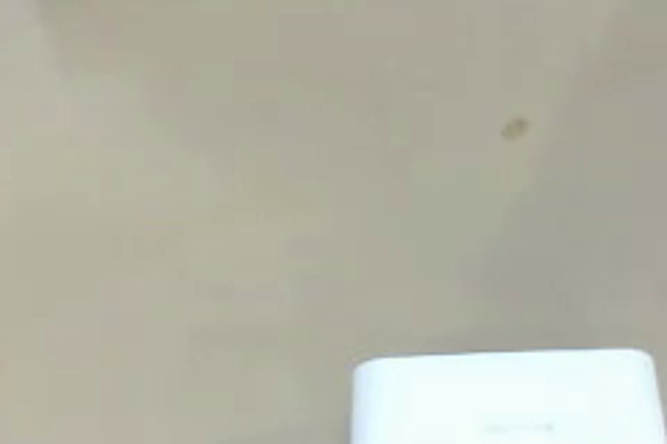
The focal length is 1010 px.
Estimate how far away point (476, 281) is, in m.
0.522
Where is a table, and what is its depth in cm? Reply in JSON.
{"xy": [204, 117], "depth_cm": 57.4}
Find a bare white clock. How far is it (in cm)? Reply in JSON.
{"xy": [507, 425], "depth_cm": 41.3}
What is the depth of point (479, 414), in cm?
41.6
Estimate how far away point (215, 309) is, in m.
0.522
